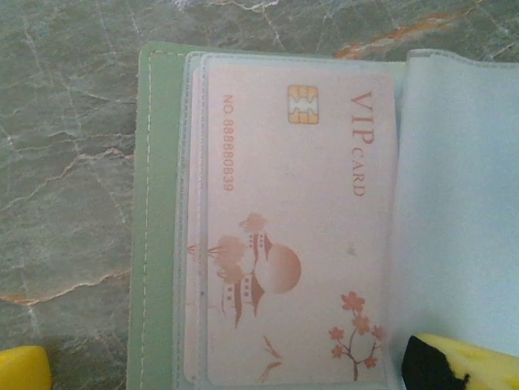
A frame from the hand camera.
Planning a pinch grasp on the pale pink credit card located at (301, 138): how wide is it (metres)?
~0.049 m
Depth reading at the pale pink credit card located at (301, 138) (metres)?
~0.101 m
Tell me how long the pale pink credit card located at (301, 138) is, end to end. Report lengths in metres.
~0.088 m
